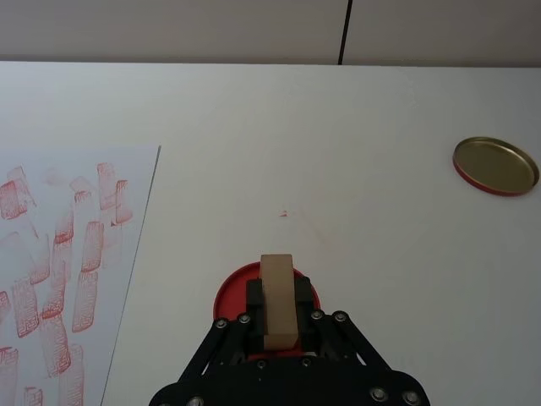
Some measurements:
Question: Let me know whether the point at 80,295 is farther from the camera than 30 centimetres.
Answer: Nope

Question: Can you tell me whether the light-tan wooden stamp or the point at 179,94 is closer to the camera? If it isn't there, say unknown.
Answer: The light-tan wooden stamp

